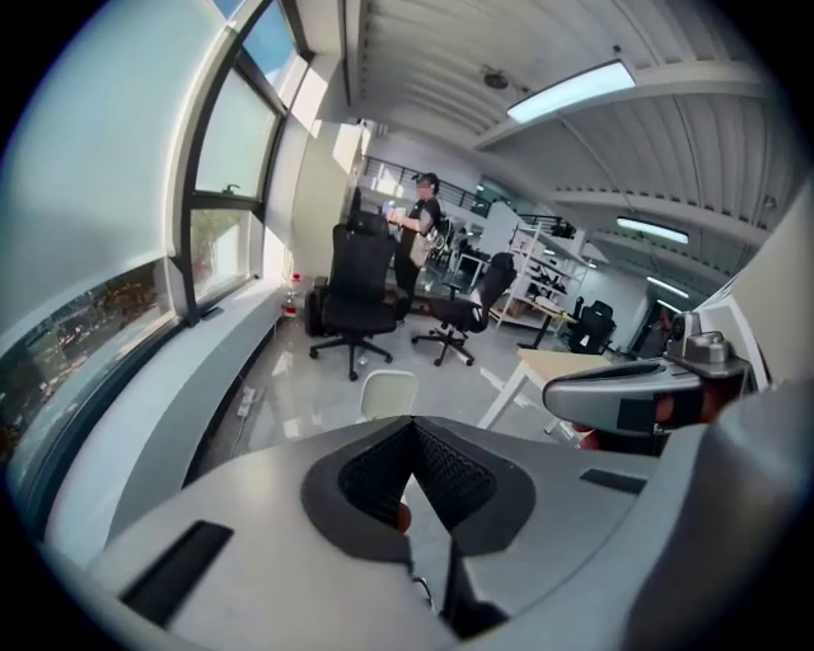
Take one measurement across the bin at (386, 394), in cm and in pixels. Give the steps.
Actual size ≈ 18.7 cm
Edge pixels: (361, 395), (416, 395)
Size in pixels = 416 − 361 = 55 px
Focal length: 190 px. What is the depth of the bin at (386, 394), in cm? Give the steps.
Distance = focal length × actual size / size in pixels = 190 × 18.7 / 55 = 64.6 cm
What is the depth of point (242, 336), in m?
0.933
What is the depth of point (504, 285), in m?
1.525
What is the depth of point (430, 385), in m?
1.461
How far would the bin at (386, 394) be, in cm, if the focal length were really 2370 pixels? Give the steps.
Distance = focal length × actual size / size in pixels = 2370 × 18.7 / 55 = 805.8 cm
